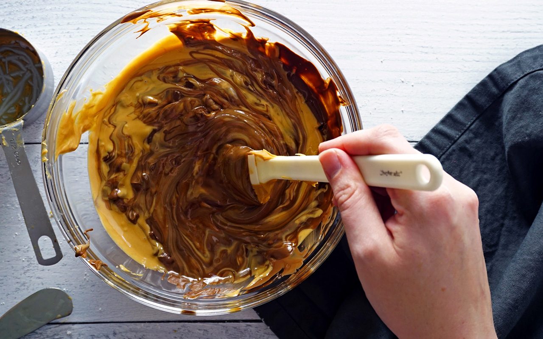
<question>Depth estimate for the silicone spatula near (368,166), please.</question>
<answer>38.3 cm</answer>
